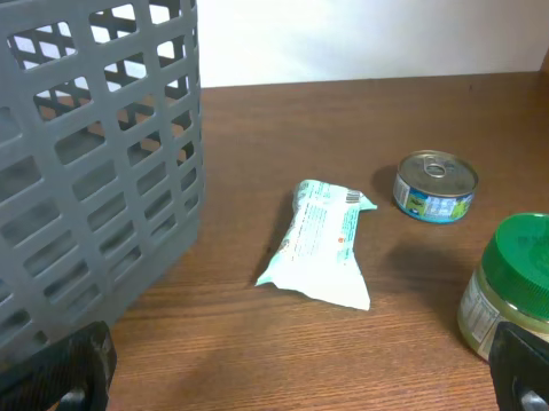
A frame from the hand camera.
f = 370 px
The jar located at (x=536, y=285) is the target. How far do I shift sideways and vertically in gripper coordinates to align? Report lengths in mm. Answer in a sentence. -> Shift 122 mm right and 48 mm down.
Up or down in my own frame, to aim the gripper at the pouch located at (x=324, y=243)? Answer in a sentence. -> Move the gripper down.
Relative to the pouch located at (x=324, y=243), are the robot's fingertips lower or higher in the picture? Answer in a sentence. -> The robot's fingertips are lower in the picture.
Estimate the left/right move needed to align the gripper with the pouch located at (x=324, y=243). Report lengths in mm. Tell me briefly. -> About 15 mm right, I think.
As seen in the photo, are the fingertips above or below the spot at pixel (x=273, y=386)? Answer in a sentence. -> The fingertips appear above the spot at pixel (x=273, y=386) in the photo.
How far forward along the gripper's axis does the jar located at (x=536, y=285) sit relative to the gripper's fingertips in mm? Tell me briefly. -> Around 88 mm forward.
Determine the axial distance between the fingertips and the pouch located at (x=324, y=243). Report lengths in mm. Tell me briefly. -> Around 174 mm to go.
